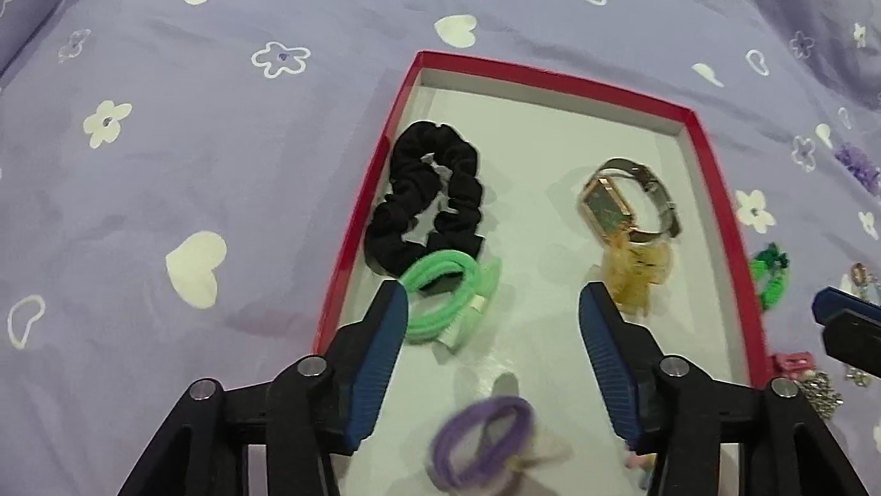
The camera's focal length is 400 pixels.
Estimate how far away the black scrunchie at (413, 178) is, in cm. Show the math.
Actual size ≈ 4.8 cm
Edge pixels: (391, 191), (481, 220)
Size in the image = √((481 - 391)² + (220 - 191)²) = 95 px
Depth = focal length · actual size / size in the image = 400 · 4.8 / 95 = 20.2 cm
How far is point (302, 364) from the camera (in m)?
0.076
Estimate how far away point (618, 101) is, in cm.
27.8
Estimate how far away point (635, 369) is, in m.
0.077
